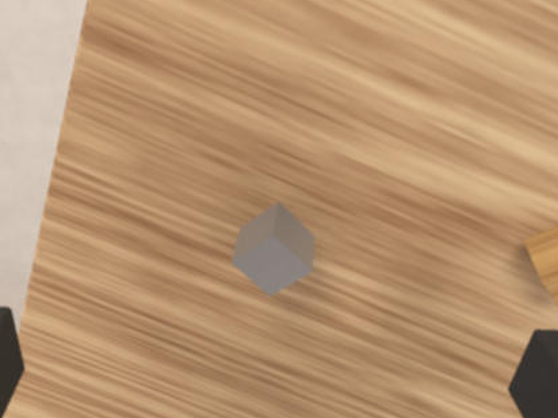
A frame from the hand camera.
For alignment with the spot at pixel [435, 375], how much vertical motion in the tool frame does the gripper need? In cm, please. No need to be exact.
down 10 centimeters

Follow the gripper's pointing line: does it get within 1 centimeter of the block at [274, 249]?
no

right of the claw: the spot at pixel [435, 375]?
yes

